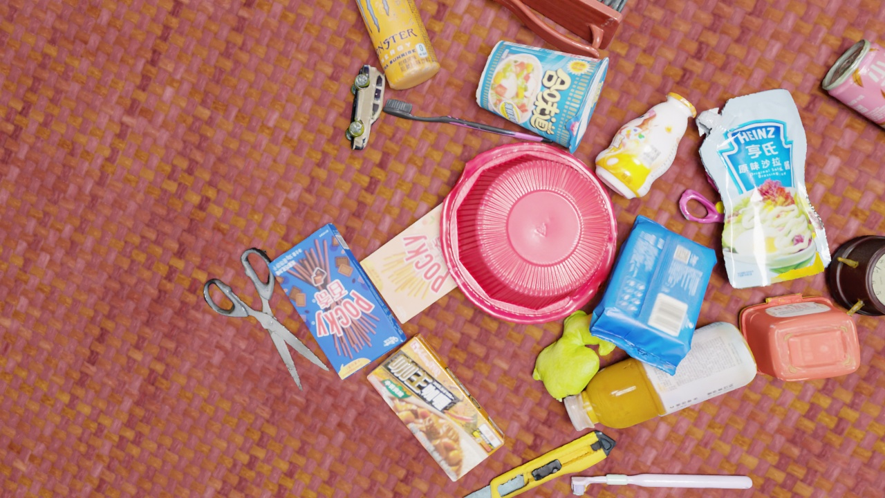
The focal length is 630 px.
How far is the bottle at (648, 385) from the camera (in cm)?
65.5
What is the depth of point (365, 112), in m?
0.67
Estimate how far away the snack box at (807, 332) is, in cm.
62.8
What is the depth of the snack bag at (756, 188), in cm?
63.7
